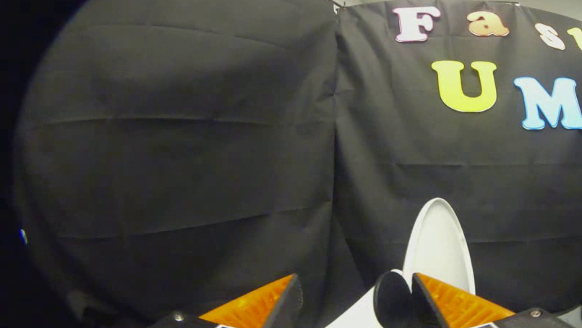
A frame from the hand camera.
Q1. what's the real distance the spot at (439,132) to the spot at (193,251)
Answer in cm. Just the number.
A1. 105

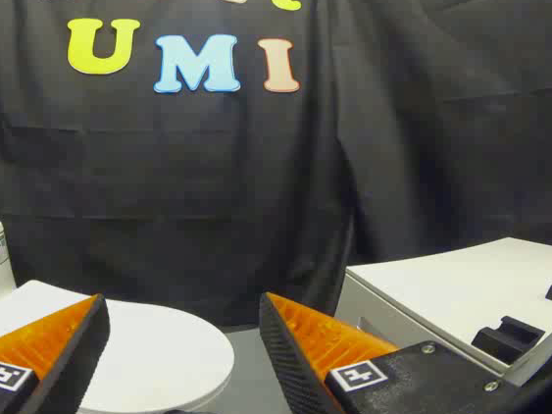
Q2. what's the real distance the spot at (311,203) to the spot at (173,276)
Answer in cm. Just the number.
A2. 68

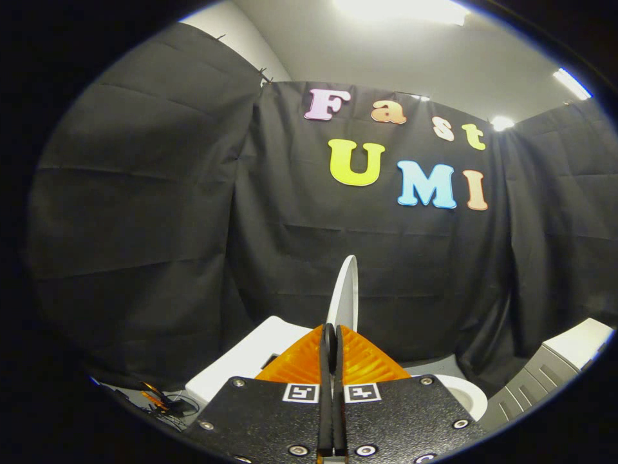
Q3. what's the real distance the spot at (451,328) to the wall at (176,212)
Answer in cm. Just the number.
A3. 163

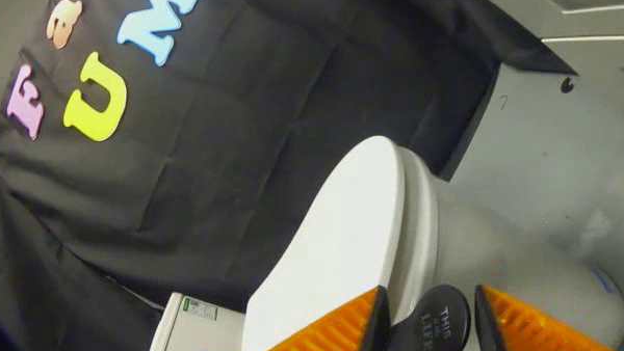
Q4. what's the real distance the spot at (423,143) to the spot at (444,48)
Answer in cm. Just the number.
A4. 40

